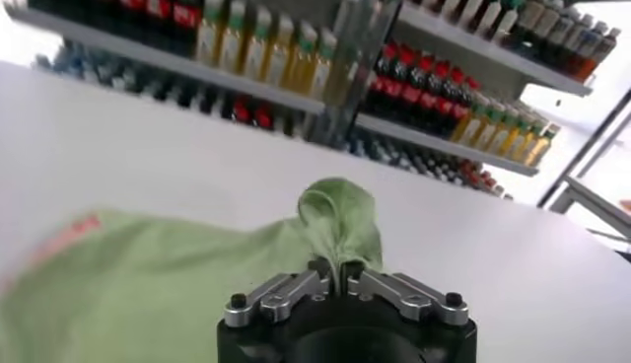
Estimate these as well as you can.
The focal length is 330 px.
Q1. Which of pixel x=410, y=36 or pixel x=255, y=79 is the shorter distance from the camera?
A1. pixel x=255, y=79

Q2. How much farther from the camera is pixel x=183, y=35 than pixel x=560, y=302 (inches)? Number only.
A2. 19.4

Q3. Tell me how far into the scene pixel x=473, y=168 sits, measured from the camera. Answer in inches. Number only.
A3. 58.5

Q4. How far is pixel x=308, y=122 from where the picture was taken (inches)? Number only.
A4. 52.2

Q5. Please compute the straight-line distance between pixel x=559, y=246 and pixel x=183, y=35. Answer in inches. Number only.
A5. 41.9

